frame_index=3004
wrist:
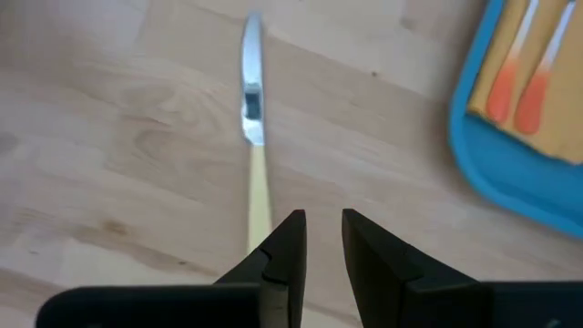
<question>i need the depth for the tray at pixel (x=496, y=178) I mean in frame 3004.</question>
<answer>246 mm</answer>
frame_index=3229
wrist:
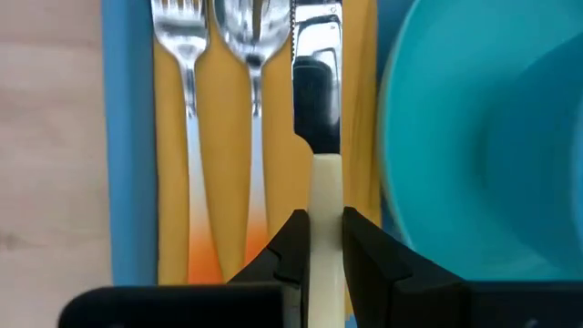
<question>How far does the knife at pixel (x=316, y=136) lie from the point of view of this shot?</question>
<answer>99 mm</answer>
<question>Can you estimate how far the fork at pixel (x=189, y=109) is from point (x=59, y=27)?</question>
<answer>66 mm</answer>
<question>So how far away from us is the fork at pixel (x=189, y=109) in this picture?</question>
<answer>139 mm</answer>
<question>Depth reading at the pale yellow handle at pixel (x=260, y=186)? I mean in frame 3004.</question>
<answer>232 mm</answer>
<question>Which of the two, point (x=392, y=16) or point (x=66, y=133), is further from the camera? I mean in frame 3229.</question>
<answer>point (x=392, y=16)</answer>
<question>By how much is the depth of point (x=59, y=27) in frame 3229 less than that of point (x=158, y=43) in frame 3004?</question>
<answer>109 mm</answer>
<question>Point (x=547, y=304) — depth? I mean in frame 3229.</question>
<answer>35 mm</answer>
